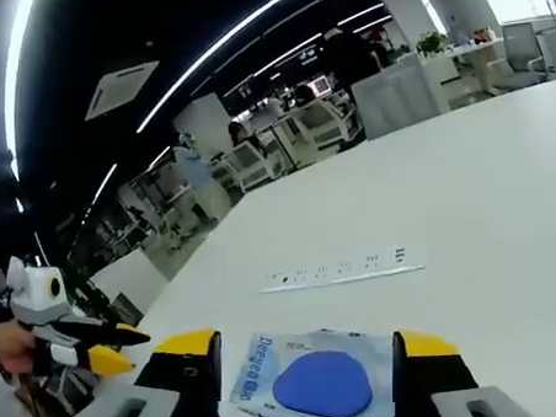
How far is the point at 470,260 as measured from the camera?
238 millimetres

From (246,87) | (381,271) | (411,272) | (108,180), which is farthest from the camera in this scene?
(108,180)

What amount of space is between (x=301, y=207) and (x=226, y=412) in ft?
1.684

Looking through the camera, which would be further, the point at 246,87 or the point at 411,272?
the point at 246,87

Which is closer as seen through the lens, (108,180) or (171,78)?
(171,78)

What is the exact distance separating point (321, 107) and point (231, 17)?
7.588 feet

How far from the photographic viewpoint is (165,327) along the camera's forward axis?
53.2 cm

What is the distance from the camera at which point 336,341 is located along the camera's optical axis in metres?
0.250

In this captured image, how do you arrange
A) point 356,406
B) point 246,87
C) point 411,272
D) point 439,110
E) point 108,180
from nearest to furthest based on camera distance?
1. point 356,406
2. point 411,272
3. point 439,110
4. point 246,87
5. point 108,180

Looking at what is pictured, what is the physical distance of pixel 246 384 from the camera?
0.842ft

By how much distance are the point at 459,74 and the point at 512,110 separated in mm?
5334

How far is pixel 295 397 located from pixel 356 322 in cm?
11.4

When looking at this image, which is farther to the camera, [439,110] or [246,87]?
[246,87]

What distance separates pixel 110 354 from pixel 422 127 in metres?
0.862

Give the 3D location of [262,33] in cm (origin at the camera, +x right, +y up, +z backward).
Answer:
(-39.1, 356.1, -444.0)

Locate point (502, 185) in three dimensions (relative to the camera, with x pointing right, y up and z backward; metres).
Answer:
(0.340, 0.040, -0.286)

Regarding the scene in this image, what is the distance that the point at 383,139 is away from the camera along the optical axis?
2.507 ft

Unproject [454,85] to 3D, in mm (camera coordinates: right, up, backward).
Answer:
(3248, 2379, -3660)

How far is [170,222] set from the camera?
457.6cm

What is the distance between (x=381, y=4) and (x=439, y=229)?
5849 millimetres

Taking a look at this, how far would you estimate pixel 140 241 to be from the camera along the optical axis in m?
4.722

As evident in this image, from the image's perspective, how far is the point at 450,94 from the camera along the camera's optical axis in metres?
3.362

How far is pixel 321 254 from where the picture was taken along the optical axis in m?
0.442
